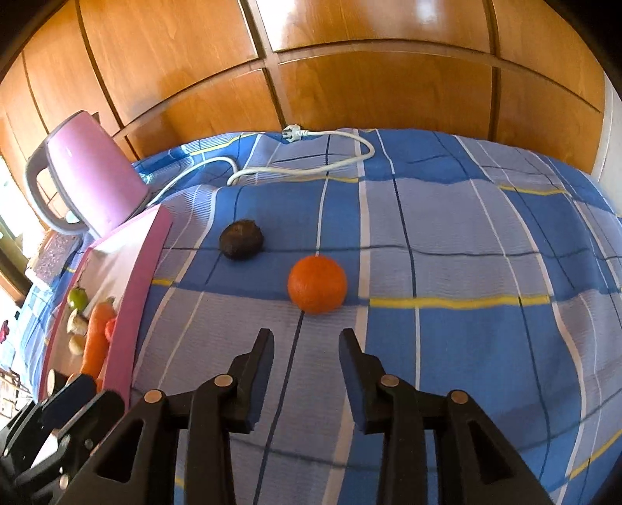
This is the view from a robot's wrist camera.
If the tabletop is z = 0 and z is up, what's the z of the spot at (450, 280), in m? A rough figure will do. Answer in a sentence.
Its height is 0.00 m.
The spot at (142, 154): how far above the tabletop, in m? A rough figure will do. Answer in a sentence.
Its height is 0.06 m.
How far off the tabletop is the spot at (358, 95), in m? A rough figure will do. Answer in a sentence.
It's 0.06 m up.
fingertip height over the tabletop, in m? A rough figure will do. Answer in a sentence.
The tips are 0.02 m up.
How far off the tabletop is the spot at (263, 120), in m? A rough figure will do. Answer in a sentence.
Its height is 0.04 m.
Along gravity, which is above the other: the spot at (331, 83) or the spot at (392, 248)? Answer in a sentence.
The spot at (331, 83) is higher.
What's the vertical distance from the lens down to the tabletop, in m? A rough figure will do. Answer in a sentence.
The camera is at 0.14 m.
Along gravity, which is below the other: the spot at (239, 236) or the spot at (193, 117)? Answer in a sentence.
The spot at (239, 236) is lower.
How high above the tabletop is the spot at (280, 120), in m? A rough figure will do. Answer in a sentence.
It's 0.03 m up.
